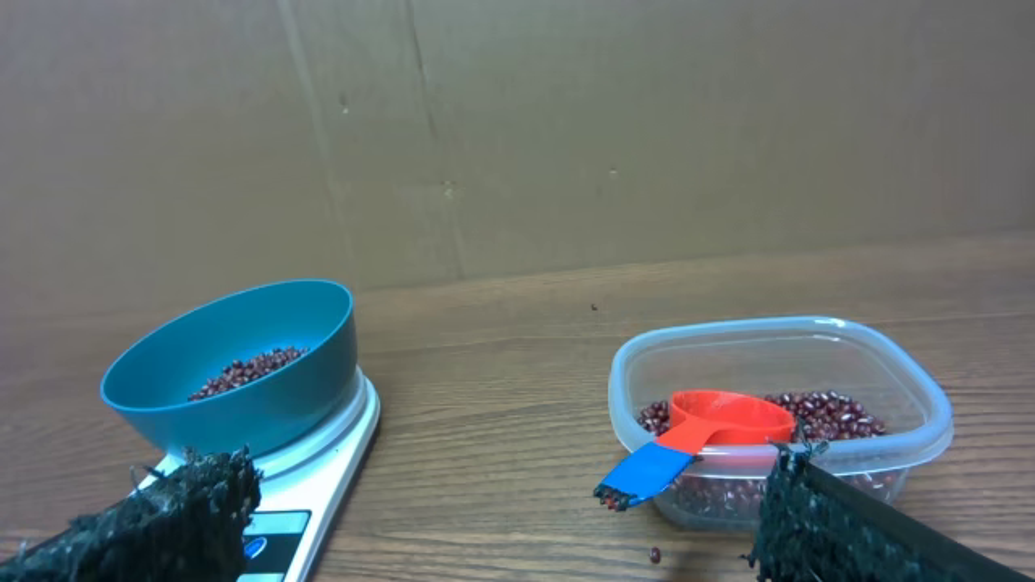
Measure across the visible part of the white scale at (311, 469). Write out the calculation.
Physical span: about 6.1 cm
Edge pixels: (261, 457), (343, 495)
Span in the image = sqrt((343 - 261)^2 + (495 - 457)^2) = 90 px
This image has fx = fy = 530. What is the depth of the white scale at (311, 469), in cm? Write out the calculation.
Depth = focal length * physical span / span in the image = 530 * 6.1 / 90 = 35.9 cm
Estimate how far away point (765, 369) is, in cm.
33.5
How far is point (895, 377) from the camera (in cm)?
28.1
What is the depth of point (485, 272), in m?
0.650
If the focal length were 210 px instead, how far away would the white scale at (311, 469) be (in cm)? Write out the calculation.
Depth = focal length * physical span / span in the image = 210 * 6.1 / 90 = 14.2 cm
